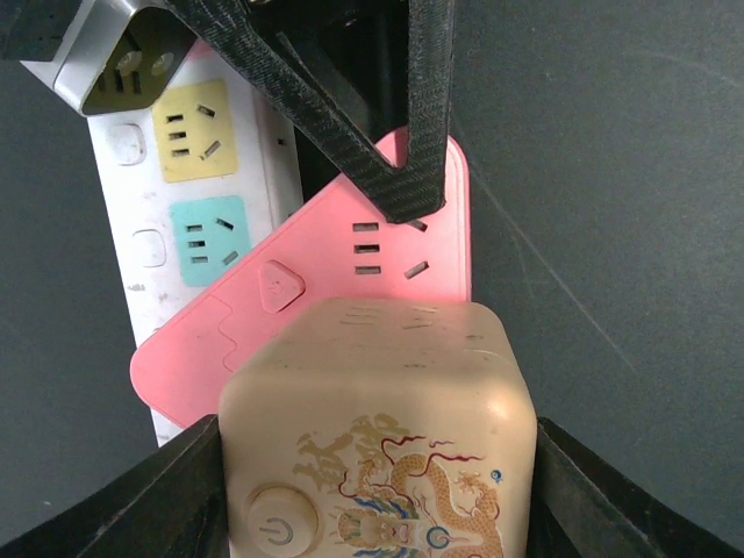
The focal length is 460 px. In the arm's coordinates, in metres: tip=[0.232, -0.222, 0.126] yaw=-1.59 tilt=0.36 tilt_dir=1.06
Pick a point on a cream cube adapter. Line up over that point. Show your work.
Cream cube adapter: pixel (378, 429)
Going straight down, the gripper lands at: (376, 439)
Gap right in the picture ≈ 0.006 m
Gap up in the picture ≈ 0.014 m
Picture right, in the arm's axes = (cos(yaw), sin(yaw)) = (cos(-1.59), sin(-1.59)) = (-0.019, -1.000)
Picture up, in the arm's axes = (-sin(yaw), cos(yaw)) = (1.000, -0.019)
Move = gap right * picture right + gap up * picture up = 0.006 * (-0.019, -1.000) + 0.014 * (1.000, -0.019) = (0.014, -0.006) m
New position = tip + move = (0.232, -0.222) + (0.014, -0.006) = (0.246, -0.228) m
Length of the move = sqrt(0.014^2 + (-0.006)^2) = 0.015 m
Lined up already (within 0.02 m)? 0.015 < 0.02, so yes
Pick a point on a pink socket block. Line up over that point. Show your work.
Pink socket block: pixel (337, 249)
Going straight down, the gripper lands at: (376, 439)
Gap right in the picture ≈ -0.028 m
Gap up in the picture ≈ 0.029 m
Picture right, in the arm's axes = (cos(yaw), sin(yaw)) = (cos(-1.59), sin(-1.59)) = (-0.019, -1.000)
Picture up, in the arm's axes = (-sin(yaw), cos(yaw)) = (1.000, -0.019)
Move = gap right * picture right + gap up * picture up = -0.028 * (-0.019, -1.000) + 0.029 * (1.000, -0.019) = (0.030, 0.027) m
New position = tip + move = (0.232, -0.222) + (0.030, 0.027) = (0.262, -0.195) m
Length of the move = sqrt(0.030^2 + 0.027^2) = 0.040 m
Lined up already (within 0.02 m)? 0.040 >= 0.02, so no
